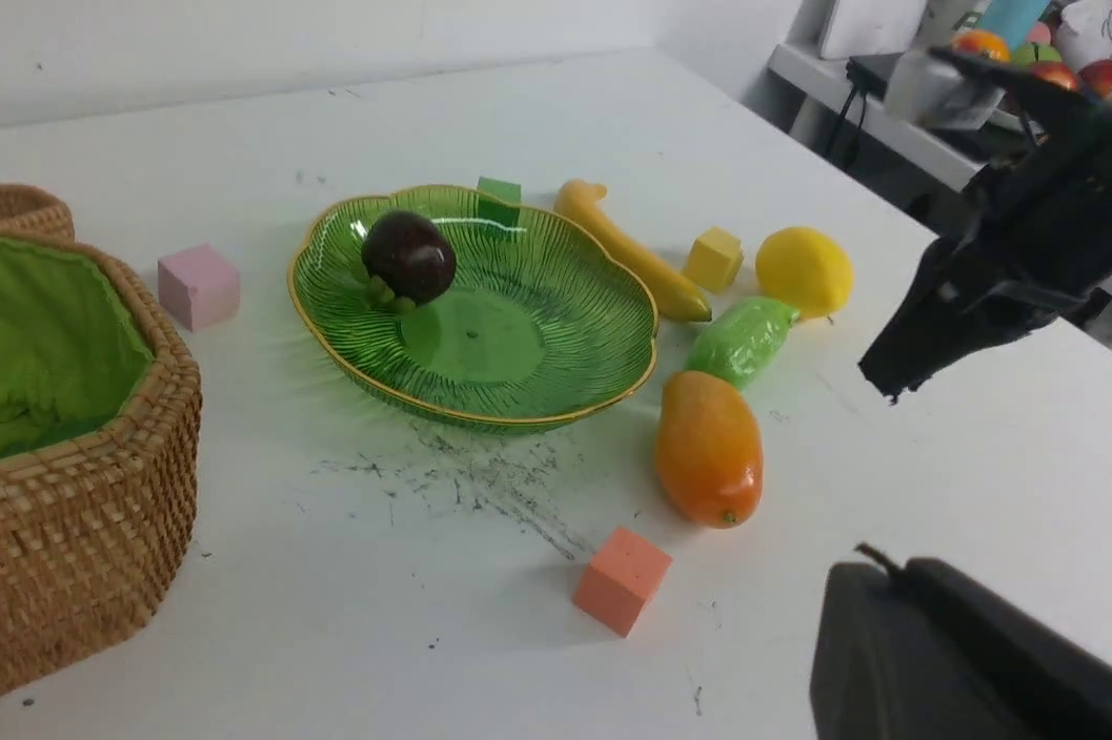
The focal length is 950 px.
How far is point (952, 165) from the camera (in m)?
1.17
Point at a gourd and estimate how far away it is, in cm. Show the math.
Location: (743, 338)
Edges: (715, 320), (770, 361)
Apparent size = sqrt((770 - 715)**2 + (361 - 320)**2) = 69 px
Real size ~ 4.9 cm
Depth = focal length * real size / apparent size = 950 * 4.9 / 69 = 67.5 cm
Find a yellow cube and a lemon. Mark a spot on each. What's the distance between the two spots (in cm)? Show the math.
Yellow cube: pixel (713, 258), depth ~ 77.1 cm
Lemon: pixel (804, 271), depth ~ 75.7 cm
Difference across the image ~ 7.0 cm
Depth difference = 77.1 - 75.7 = 1.4 cm
Distance = sqrt(difference across the image**2 + depth difference**2) = sqrt(7.0**2 + 1.4**2) = 7.1 cm
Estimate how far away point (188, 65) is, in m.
0.78
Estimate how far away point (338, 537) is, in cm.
51.7
